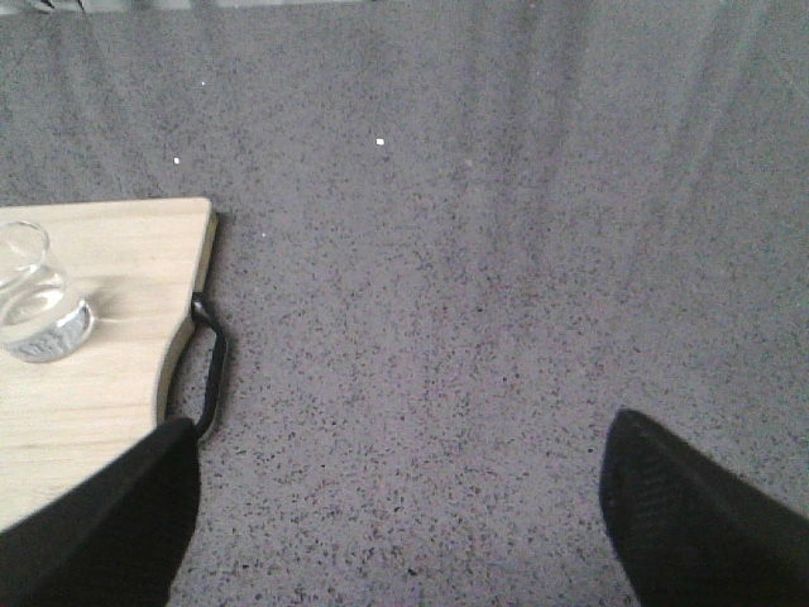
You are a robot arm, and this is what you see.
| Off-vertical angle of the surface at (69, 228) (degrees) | 89 |
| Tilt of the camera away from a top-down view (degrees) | 40 |
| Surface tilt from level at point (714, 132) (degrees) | 0 |
